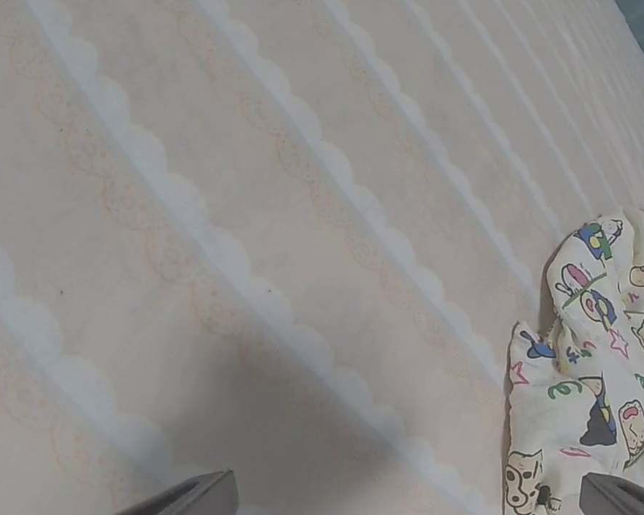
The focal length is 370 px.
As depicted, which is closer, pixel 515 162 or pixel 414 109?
pixel 414 109

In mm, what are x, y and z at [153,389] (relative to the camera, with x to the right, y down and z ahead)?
(-66, 49, 137)

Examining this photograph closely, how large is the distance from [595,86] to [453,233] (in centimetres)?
42.5

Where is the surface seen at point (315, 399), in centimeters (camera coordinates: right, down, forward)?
(-0.5, 6.4, 16.4)

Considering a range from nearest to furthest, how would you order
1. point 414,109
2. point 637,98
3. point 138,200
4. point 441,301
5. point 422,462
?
point 138,200, point 422,462, point 441,301, point 414,109, point 637,98

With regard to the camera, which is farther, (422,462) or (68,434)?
(422,462)

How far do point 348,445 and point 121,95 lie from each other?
0.190m

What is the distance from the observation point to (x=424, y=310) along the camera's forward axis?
0.666 feet

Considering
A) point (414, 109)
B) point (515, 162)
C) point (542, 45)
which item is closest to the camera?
point (414, 109)

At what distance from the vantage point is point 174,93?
0.552 ft

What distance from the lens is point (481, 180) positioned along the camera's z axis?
0.251 metres

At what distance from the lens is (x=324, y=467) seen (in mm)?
157

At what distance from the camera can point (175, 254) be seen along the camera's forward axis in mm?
154

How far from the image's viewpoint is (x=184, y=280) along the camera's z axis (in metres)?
0.153

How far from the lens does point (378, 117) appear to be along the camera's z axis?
220mm

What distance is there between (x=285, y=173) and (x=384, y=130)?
7.4 centimetres

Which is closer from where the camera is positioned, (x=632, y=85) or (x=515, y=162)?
(x=515, y=162)

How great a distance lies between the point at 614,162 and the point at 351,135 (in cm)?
40.7

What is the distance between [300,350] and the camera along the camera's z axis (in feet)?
0.547

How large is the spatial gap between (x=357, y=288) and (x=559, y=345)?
0.483 ft

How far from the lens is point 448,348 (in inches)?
8.06

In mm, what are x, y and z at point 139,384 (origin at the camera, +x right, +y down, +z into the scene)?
(-71, 46, 135)

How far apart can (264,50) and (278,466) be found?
20.6 cm
